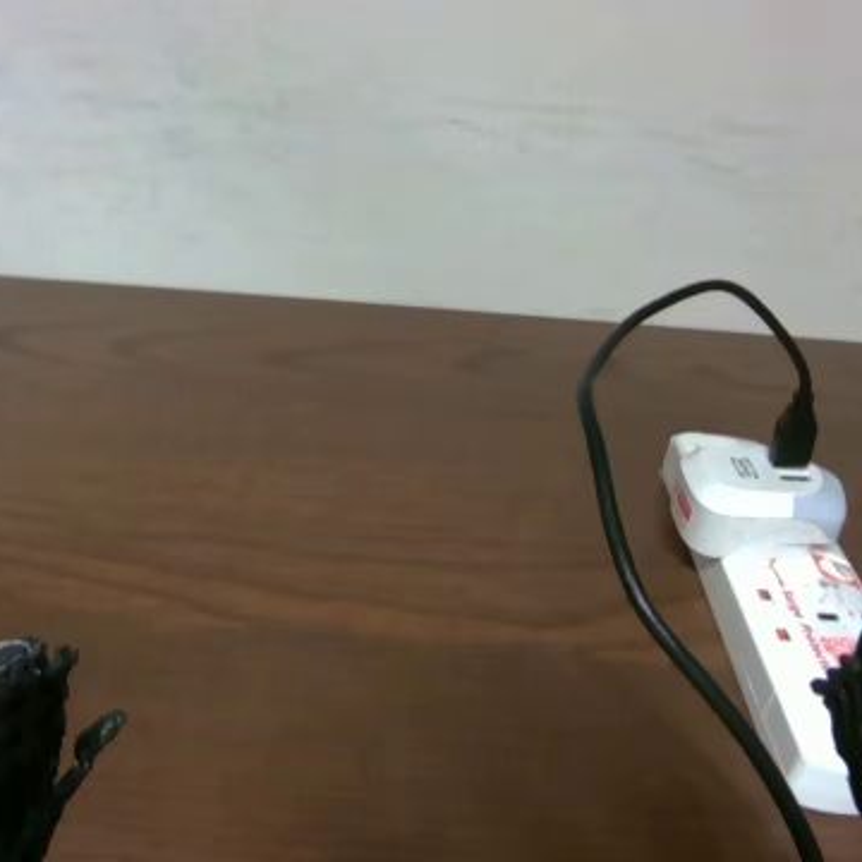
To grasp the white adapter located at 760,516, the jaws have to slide right.
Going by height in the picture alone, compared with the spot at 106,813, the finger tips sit higher.
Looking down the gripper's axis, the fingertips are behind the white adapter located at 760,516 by 21.3 centimetres.
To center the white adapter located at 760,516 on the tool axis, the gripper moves 13.6 centimetres right and 10.0 centimetres down.
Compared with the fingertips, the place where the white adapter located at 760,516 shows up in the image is higher.
